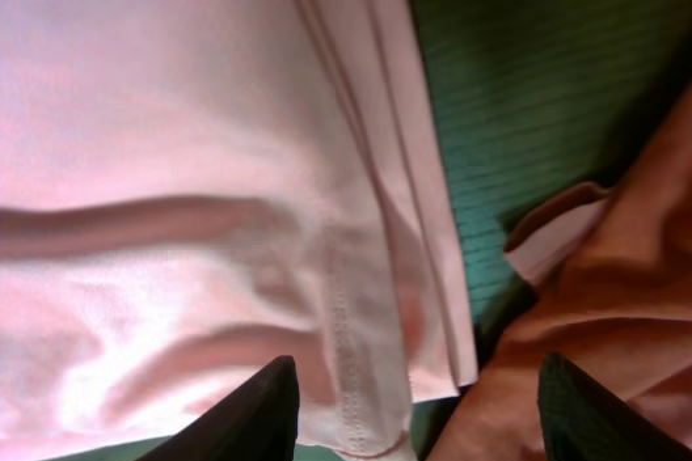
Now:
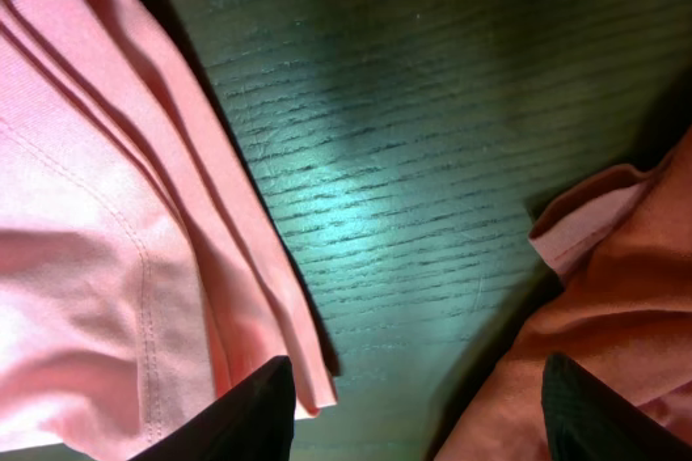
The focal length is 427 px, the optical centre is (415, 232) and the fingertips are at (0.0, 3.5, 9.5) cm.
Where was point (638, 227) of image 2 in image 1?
[603, 240]
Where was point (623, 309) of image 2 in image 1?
[592, 317]
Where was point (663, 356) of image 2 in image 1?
[632, 360]
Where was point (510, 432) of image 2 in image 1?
[493, 438]
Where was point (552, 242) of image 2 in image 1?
[525, 256]
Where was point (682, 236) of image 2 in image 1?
[642, 248]
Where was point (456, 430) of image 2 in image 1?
[443, 436]
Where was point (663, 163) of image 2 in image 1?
[623, 180]
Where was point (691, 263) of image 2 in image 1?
[651, 273]
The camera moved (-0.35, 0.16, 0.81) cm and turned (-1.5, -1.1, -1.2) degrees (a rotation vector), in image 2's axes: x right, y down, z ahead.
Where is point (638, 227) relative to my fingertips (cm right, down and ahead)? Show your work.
In image 1: (603, 240)
Lens distortion: small
Corrected for the turn = (603, 240) rotated by (1.5, 1.1, 1.2) degrees = (613, 233)
Disparity in x = 613 - 638 = -25 px
Pixels from centre = 613 - 415 = 198 px
Depth = (focal length × move right - pixels from centre × move ahead) / disparity = (427 × (-0.35) - 198 × 0.81) / (-25) = (-149.45 - 160.38) / (-25) = -309.83 / (-25) = 12.4 cm
Right of the camera = (x - centre x) × depth / focal length = (638 - 415) × 12.4 / 427 = 6.5 cm
Down from the camera = (y - centre y) × depth / focal length = (227 - 232) × 12.4 / 427 = -0.1 cm
From the fingertips = (right, down, depth) - fingertips = (6.5, -0.1, 12.4) - (0.0, 3.5, 9.5) = (6.5, -3.6, 2.9) cm
Between the fingers? no
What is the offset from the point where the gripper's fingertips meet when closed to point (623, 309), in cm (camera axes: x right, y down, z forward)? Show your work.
In image 1: (592, 317)
Lens distortion: small
Corrected for the turn = (592, 317) rotated by (1.5, 1.1, 1.2) degrees = (599, 310)
Disparity in x = 599 - 623 = -24 px
Pixels from centre = 599 - 415 = 184 px
Depth = (focal length × move right - pixels from centre × move ahead) / disparity = (427 × (-0.35) - 184 × 0.81) / (-24) = (-149.45 - 149.04) / (-24) = -298.49 / (-24) = 12.4 cm
Right of the camera = (x - centre x) × depth / focal length = (623 - 415) × 12.4 / 427 = 6.0 cm
Down from the camera = (y - centre y) × depth / focal length = (309 - 232) × 12.4 / 427 = 2.2 cm
From the fingertips = (right, down, depth) - fingertips = (6.0, 2.2, 12.4) - (0.0, 3.5, 9.5) = (6.0, -1.3, 2.9) cm
Between the fingers? no
